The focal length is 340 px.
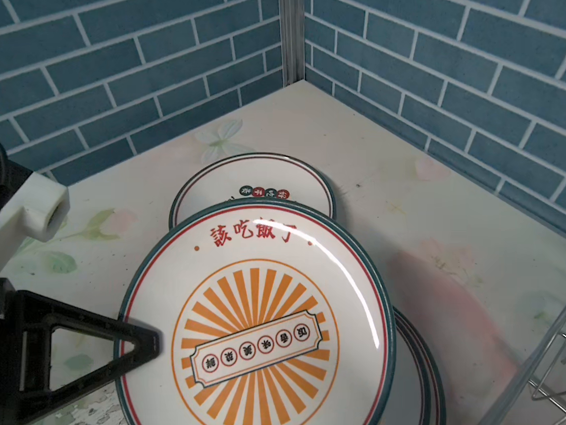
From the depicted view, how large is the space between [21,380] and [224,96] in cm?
57.4

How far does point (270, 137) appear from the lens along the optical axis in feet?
1.874

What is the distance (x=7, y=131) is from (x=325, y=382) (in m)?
0.521

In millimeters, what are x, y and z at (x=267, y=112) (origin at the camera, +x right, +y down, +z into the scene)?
(-24, -157, 620)

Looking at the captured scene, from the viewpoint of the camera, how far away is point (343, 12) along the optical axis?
1.913 feet

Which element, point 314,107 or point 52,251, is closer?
point 52,251

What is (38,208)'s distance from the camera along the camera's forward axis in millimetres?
200

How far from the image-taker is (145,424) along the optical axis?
0.622 feet

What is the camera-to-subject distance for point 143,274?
0.752 feet

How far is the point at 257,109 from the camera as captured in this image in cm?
62.9

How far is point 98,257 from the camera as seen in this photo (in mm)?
422

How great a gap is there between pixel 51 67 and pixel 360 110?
47.2 centimetres

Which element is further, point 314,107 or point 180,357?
point 314,107

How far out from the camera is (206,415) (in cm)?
19.9

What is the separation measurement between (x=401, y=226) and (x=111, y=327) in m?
0.341

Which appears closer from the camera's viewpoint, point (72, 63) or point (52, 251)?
point (52, 251)

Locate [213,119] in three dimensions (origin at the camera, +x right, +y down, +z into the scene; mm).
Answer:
(-116, -144, 612)
